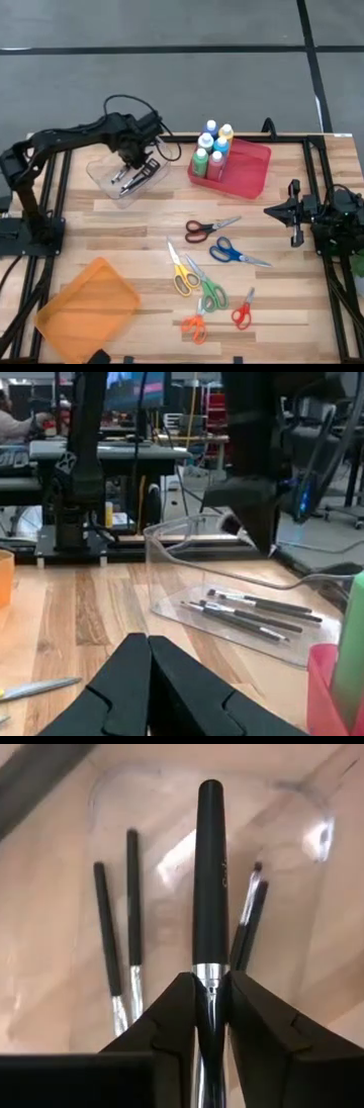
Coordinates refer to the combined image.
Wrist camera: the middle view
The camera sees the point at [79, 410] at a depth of 25.6 in.
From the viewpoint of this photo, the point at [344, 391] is 16.3 in away.
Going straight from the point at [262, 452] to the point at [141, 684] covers 16.1 in.
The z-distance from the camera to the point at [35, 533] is 34.6 in.
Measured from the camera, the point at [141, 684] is 3.0 in away.
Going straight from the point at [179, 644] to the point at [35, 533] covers 20.1 in.
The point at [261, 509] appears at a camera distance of 18.8 in.
